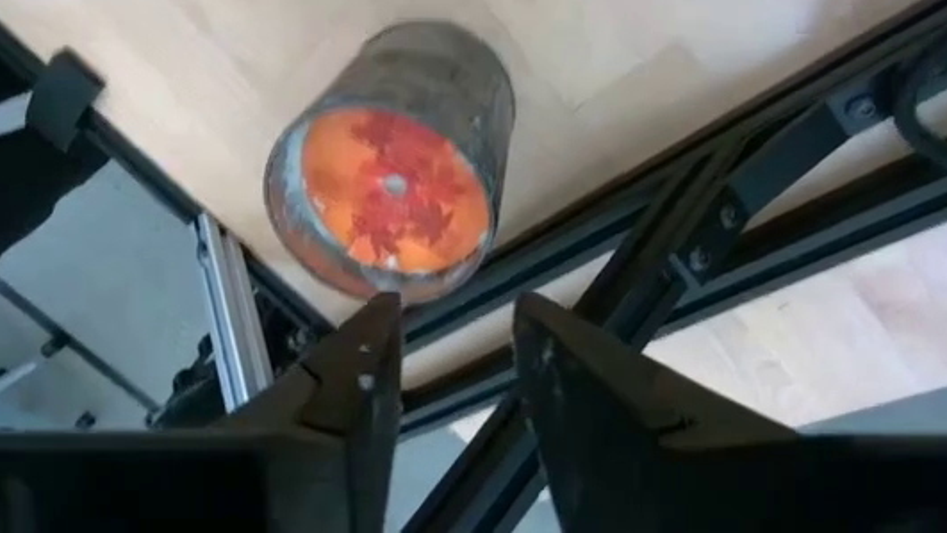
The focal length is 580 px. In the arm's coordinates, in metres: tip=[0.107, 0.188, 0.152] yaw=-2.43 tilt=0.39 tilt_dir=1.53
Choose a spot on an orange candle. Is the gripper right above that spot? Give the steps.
Orange candle: pixel (387, 184)
Going straight down, the gripper lands at: (531, 40)
Error right in the picture ~ -0.033 m
Error up in the picture ~ -0.020 m
Picture right, in the arm's axes = (cos(yaw), sin(yaw)) = (cos(-2.43), sin(-2.43)) = (-0.757, -0.653)
Picture up, in the arm's axes = (-sin(yaw), cos(yaw)) = (0.653, -0.757)
Move = error right * picture right + error up * picture up = -0.033 * (-0.757, -0.653) + (-0.020) * (0.653, -0.757) = (0.012, 0.037) m
New position = tip + move = (0.107, 0.188) + (0.012, 0.037) = (0.119, 0.225) m
Distance to move = sqrt(0.012**2 + 0.037**2) = 0.039 m
Lined up (within 0.02 m)? 0.039 >= 0.02, so no
